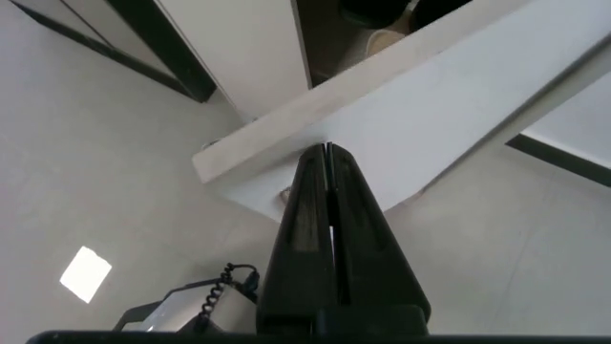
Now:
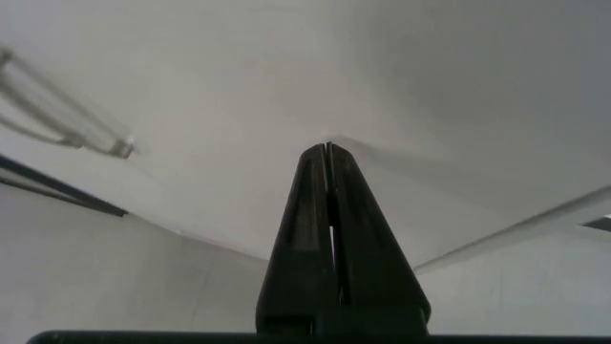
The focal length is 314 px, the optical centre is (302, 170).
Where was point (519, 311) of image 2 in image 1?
[543, 247]
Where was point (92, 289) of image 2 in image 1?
[174, 154]
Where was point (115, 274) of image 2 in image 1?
[194, 147]
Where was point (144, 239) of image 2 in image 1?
[220, 123]
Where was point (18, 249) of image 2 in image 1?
[117, 112]
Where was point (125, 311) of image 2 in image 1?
[199, 177]
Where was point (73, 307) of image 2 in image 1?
[159, 165]
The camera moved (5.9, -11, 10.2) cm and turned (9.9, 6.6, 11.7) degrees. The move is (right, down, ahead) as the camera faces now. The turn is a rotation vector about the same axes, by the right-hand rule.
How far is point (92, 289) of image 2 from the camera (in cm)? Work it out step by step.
In image 1: (174, 154)
Lens distortion: small
Corrected for the turn = (174, 154) rotated by (-9.9, -6.6, -11.7) degrees = (133, 241)
Parallax in y = 241 - 289 = -48 px
Pixels from centre = 241 - 170 = 71 px
Depth = (focal length · move down - pixels from centre · move ahead) / parallax = (314 · (-11) - 71 · 10.2) / (-48) = (-3454 - 724.2) / (-48) = -4178.2 / (-48) = 87.0 cm
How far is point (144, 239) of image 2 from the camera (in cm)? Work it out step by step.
In image 1: (220, 123)
Lens distortion: small
Corrected for the turn = (220, 123) rotated by (-9.9, -6.6, -11.7) degrees = (178, 198)
Parallax in y = 198 - 239 = -41 px
Pixels from centre = 198 - 170 = 28 px
Depth = (focal length · move down - pixels from centre · move ahead) / parallax = (314 · (-11) - 28 · 10.2) / (-41) = (-3454 - 285.6) / (-41) = -3739.6 / (-41) = 91.2 cm
